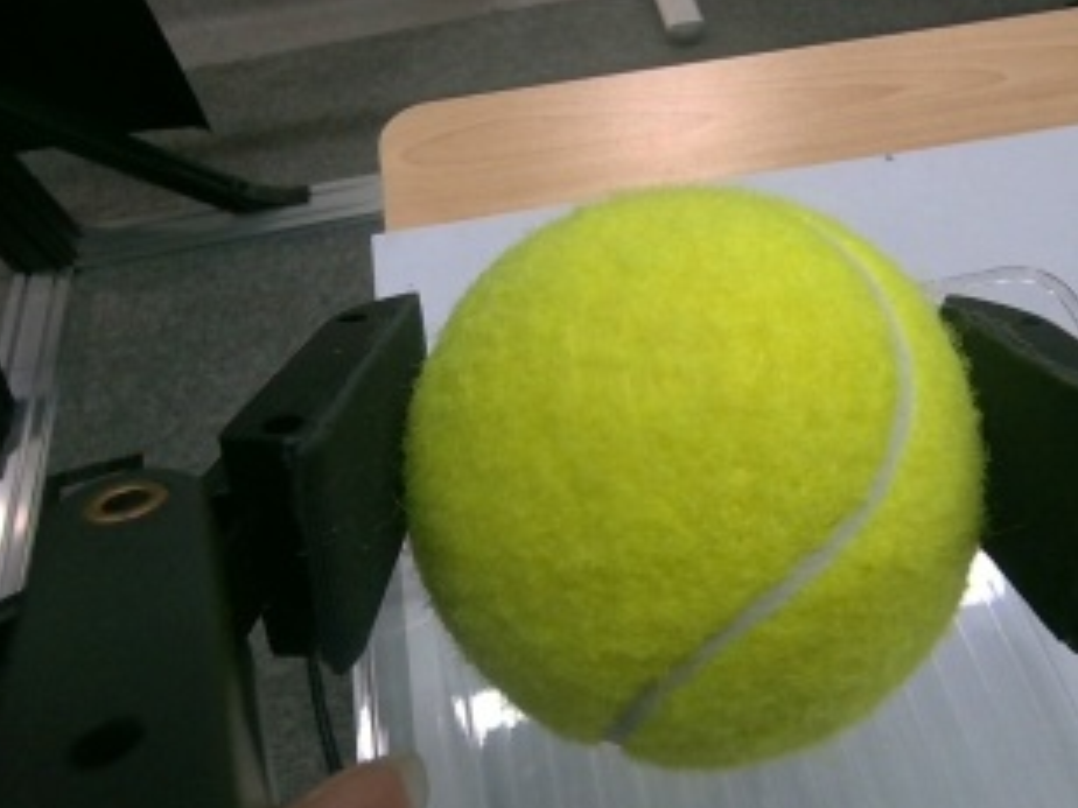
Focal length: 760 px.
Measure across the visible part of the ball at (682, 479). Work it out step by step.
Real size ≈ 6.9 cm
Endpoints: (407, 479), (981, 479)
Apparent size = 981 − 407 = 574 px
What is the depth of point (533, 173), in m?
0.332
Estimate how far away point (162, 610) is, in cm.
6.1
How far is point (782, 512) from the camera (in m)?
0.077
